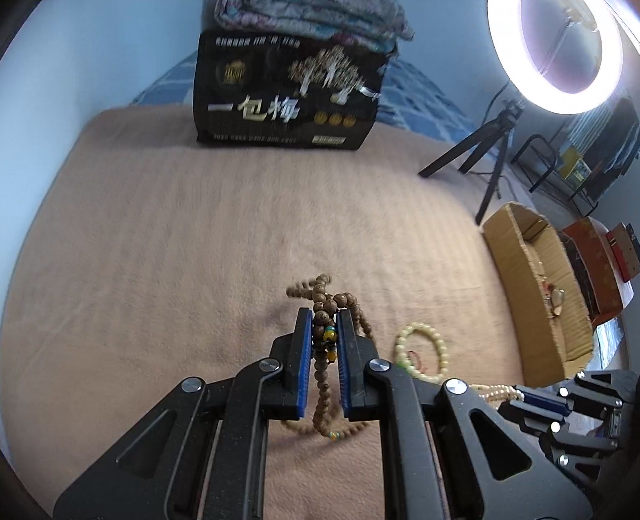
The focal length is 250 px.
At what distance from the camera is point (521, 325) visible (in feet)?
0.770

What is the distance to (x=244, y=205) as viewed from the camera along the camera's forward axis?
24.8 cm

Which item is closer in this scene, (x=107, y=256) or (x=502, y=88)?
(x=107, y=256)

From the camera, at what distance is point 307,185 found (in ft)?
0.932

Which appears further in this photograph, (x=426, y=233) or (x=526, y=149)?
(x=526, y=149)

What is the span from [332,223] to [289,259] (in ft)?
0.213

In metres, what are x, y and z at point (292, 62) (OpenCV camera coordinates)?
(-0.033, -0.227, 0.223)

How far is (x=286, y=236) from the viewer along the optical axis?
0.791 feet

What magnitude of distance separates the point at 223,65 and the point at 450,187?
1.244 feet

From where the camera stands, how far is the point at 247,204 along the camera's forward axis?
0.250 m

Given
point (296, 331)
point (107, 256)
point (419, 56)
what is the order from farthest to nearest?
point (419, 56) → point (107, 256) → point (296, 331)

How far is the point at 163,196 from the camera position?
0.228 metres

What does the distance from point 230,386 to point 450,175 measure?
17.88 inches

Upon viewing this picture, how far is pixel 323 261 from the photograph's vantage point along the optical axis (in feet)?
0.777

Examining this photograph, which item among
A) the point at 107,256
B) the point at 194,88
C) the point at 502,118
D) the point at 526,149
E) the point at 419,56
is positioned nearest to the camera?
the point at 107,256

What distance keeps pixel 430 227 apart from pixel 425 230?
0.012 m

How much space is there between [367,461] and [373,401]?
145 millimetres

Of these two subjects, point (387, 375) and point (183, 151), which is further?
point (183, 151)

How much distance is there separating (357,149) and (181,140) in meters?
0.255

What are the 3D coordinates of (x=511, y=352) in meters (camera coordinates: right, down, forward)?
(0.237, 0.117, 0.230)

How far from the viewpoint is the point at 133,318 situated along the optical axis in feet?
0.537

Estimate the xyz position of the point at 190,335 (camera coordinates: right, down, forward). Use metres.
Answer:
(-0.102, 0.060, 0.173)

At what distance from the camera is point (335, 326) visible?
0.115 metres
